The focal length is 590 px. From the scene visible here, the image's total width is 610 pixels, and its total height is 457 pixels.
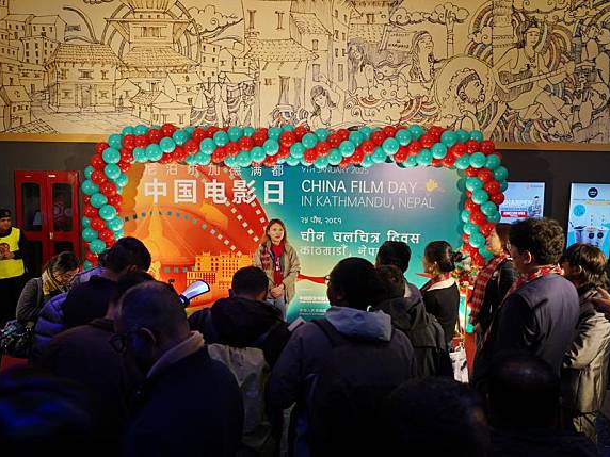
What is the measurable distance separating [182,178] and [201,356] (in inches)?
235

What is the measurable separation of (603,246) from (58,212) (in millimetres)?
7603

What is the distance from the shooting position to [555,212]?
8374 mm

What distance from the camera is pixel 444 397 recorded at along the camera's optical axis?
1375 mm

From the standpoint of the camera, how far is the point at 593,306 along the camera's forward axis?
3.27 m

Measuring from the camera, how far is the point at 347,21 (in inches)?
325

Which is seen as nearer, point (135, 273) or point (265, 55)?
point (135, 273)

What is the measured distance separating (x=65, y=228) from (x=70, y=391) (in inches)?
302

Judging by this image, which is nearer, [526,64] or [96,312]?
[96,312]

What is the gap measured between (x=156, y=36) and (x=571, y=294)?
273 inches

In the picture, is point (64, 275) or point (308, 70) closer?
point (64, 275)

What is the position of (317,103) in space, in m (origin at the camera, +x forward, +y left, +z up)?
(8.39, -0.17, 1.77)

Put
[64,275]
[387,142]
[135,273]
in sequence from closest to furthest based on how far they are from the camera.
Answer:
[135,273], [64,275], [387,142]

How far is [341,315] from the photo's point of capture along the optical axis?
7.89ft

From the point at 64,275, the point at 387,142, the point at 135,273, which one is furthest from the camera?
the point at 387,142

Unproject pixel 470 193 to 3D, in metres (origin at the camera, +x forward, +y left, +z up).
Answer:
(7.38, -2.06, 0.44)

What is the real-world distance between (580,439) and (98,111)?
25.8 feet

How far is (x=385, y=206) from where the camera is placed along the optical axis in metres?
7.70

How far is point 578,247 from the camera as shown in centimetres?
347

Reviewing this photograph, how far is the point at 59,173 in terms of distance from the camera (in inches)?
324

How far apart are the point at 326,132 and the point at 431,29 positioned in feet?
7.82

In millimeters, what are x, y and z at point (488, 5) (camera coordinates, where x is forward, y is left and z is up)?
(8258, -2550, 3091)

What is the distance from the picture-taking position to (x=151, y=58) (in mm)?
8264
